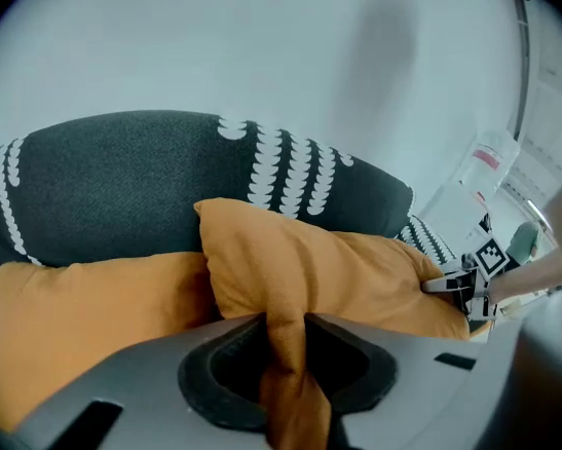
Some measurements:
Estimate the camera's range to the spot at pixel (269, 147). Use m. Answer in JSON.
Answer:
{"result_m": 0.263}
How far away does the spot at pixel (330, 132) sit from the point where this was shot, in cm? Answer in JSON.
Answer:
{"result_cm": 33.7}
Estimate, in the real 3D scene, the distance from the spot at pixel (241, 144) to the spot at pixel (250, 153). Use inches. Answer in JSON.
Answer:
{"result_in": 0.8}
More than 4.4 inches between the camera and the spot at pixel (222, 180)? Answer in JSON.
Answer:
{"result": true}
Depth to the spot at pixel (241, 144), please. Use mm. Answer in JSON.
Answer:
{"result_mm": 243}
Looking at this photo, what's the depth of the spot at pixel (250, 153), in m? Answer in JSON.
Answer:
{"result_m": 0.253}
